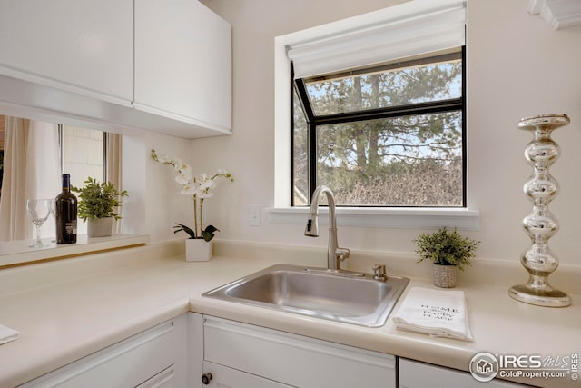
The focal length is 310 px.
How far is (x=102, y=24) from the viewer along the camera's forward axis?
109 cm

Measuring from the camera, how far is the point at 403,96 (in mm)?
1604

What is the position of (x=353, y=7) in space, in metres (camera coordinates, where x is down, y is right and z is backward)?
(-0.87, 0.30, -1.48)

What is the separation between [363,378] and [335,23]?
58.4 inches

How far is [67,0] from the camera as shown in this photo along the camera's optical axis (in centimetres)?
100

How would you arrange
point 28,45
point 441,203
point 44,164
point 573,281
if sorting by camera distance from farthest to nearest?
point 44,164 > point 441,203 > point 573,281 > point 28,45

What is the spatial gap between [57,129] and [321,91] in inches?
78.4

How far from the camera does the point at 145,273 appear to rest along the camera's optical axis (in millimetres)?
1368

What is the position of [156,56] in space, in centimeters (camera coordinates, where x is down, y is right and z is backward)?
(-56, -55, -130)

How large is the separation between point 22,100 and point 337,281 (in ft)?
4.44

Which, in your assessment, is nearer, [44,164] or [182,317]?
[182,317]

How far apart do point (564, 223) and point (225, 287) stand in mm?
1238

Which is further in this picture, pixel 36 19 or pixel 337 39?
pixel 337 39

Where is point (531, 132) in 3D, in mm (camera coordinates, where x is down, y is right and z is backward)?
(-225, 878, -1147)

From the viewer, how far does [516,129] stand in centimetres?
119

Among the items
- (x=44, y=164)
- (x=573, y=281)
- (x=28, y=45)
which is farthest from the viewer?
(x=44, y=164)

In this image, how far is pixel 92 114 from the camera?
4.32 feet

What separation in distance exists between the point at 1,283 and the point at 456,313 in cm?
144

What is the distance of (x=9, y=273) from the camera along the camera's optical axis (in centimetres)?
108

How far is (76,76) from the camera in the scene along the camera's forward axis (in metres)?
1.02

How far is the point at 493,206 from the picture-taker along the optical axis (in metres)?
1.22

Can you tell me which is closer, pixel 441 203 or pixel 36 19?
pixel 36 19

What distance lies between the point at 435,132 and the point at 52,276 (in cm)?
175
